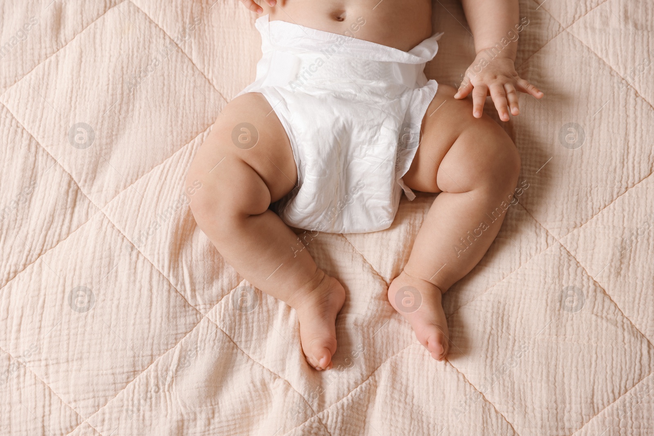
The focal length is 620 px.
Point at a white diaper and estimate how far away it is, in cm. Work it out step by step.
Position in the image: (344, 121)
Edge pixels: (326, 32), (363, 231)
Size in pixels = sqrt((363 - 326)^2 + (231 - 32)^2) = 202 px
Physical size: about 20.0 cm
Depth = focal length * physical size / size in pixels = 620 * 20.0 / 202 = 61.4 cm
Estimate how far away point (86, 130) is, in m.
0.659
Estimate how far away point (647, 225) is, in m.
0.619
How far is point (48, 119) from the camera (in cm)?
65.9
